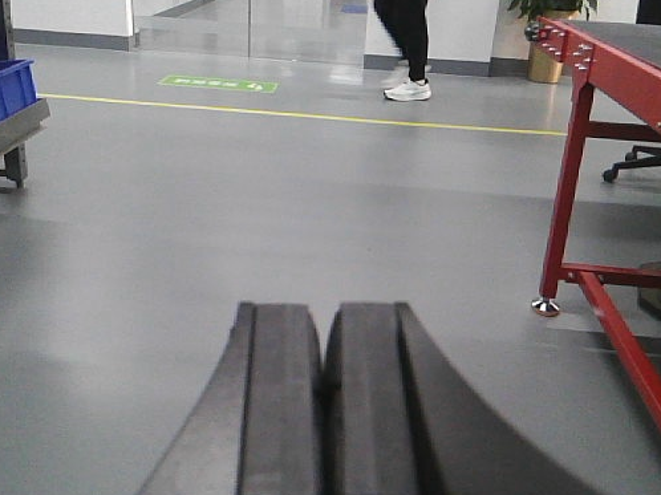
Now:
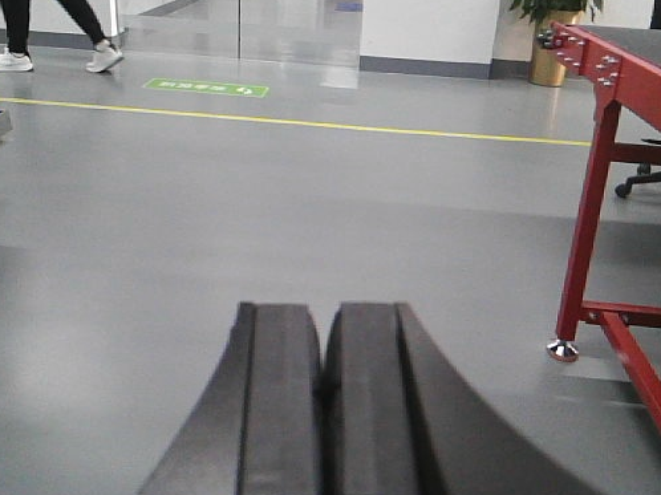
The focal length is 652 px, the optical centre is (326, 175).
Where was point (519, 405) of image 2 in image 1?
[505, 350]
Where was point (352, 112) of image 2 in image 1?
[357, 106]
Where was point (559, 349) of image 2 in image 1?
[542, 306]
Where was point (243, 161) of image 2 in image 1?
[256, 149]
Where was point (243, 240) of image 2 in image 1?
[258, 217]
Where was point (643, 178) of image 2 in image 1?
[628, 164]
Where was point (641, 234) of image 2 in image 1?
[624, 213]
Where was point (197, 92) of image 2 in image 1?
[210, 88]
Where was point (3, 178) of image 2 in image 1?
[36, 163]
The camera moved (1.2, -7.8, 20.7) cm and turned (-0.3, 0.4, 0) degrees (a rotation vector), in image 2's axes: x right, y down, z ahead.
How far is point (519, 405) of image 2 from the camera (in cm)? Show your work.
In image 1: (505, 350)
Lens distortion: small
Corrected for the turn = (505, 350) rotated by (0.3, -0.4, 0) degrees = (500, 346)
Shift in y = 346 - 405 = -59 px
Pixels from centre = 346 - 175 = 171 px
Depth = (focal length * move down - pixels from centre * move ahead) / shift = (652 * (-7.8) - 171 * 20.7) / (-59) = (-5085.6 - 3539.7) / (-59) = -8625.3 / (-59) = 146.2 cm
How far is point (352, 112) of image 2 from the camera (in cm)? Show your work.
In image 1: (357, 106)
Lens distortion: small
Corrected for the turn = (357, 106) rotated by (0.3, -0.4, 0) degrees = (352, 103)
Shift in y = 103 - 112 = -9 px, too small to triangulate
Depth by eye ≈ 364.1 cm
